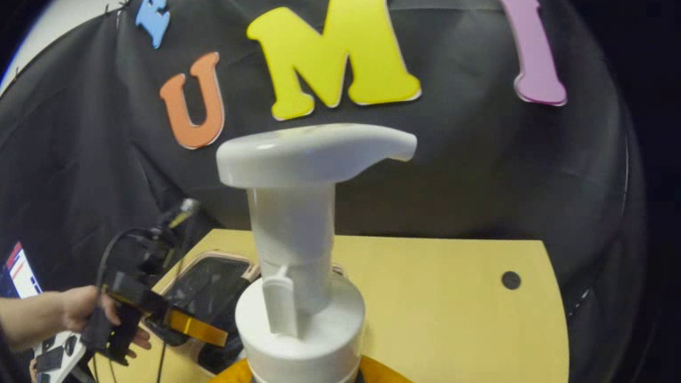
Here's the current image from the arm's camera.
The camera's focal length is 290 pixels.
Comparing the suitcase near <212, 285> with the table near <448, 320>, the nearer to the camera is the table.
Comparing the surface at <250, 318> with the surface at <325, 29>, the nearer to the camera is the surface at <250, 318>.
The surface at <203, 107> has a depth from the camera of 71 cm.
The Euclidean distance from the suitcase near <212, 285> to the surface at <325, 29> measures 72 cm.
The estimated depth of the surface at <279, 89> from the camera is 66 cm.
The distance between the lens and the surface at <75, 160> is 64 cm.
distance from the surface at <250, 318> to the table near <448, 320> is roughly 50 cm
